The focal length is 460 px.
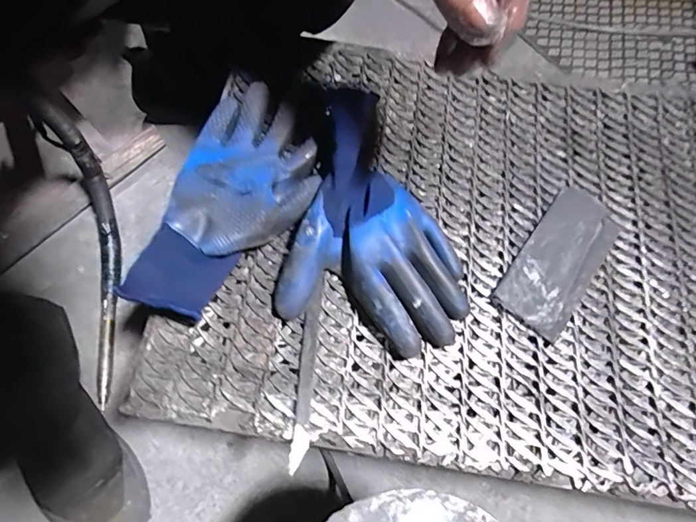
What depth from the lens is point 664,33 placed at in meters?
0.757

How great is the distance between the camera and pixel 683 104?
17.80 inches

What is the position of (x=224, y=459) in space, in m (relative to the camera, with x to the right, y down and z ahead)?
(-0.137, 0.220, 0.514)

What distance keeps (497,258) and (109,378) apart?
1.478 feet

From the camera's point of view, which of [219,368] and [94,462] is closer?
[219,368]

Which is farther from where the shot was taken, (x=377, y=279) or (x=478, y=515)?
(x=377, y=279)

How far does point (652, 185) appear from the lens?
42.5cm

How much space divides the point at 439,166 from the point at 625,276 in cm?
18.6

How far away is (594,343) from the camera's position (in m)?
0.371

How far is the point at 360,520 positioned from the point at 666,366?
267mm

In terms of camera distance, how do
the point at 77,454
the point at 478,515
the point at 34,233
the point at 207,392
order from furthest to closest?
1. the point at 34,233
2. the point at 77,454
3. the point at 207,392
4. the point at 478,515

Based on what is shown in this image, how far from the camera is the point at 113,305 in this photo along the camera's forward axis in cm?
56.4

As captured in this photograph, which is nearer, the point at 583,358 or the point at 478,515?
the point at 478,515

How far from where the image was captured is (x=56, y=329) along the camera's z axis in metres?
0.416

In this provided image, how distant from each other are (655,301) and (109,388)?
56.2cm

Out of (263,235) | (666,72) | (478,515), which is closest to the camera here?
(478,515)

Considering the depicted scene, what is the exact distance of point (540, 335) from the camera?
0.370 m

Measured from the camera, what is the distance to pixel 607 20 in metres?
0.761

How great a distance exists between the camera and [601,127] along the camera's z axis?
1.482ft

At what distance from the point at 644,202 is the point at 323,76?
1.067 ft

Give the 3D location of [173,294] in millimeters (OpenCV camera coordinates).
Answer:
(-128, 25, 340)

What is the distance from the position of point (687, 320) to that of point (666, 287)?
30 millimetres

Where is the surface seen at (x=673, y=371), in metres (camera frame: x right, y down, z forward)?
(0.254, 0.087, 0.363)
